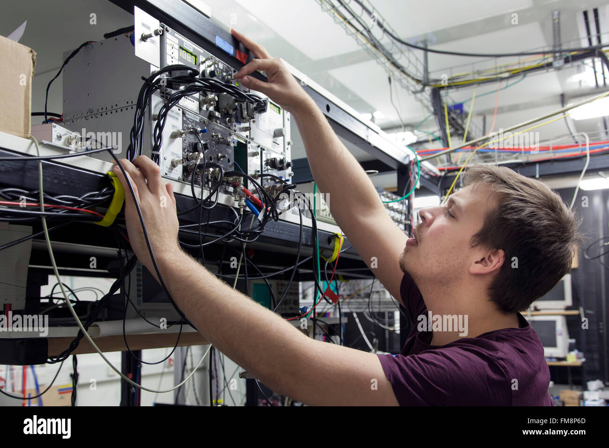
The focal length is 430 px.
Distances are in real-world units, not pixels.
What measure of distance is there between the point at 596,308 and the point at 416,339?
12.8ft

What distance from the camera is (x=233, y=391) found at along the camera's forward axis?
436 centimetres

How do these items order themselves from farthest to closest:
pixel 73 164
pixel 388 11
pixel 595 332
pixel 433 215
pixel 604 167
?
pixel 595 332
pixel 388 11
pixel 604 167
pixel 433 215
pixel 73 164

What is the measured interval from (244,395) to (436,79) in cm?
329

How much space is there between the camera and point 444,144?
3.51 metres

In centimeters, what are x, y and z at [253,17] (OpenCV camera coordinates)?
(-37, -151, 313)

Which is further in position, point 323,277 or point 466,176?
point 323,277

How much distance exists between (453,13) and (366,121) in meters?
2.25

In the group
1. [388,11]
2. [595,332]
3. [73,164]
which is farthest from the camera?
[595,332]

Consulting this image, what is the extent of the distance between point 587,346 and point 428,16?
3.35m

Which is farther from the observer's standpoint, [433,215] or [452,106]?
[452,106]

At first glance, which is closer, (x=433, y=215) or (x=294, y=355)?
(x=294, y=355)

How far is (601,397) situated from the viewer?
147 inches

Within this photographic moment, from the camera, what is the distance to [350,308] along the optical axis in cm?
352

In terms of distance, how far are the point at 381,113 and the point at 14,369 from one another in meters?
4.26

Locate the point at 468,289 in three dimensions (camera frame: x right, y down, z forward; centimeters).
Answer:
(38, 15, 100)

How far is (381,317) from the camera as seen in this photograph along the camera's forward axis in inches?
144

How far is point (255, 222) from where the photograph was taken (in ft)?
3.47

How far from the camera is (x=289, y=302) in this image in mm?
1928

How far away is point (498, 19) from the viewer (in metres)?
3.42

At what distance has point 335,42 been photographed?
3615 millimetres

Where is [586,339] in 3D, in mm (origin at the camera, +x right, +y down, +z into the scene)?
(2687, 1097, 4102)

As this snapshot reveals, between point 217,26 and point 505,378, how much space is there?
3.16 ft
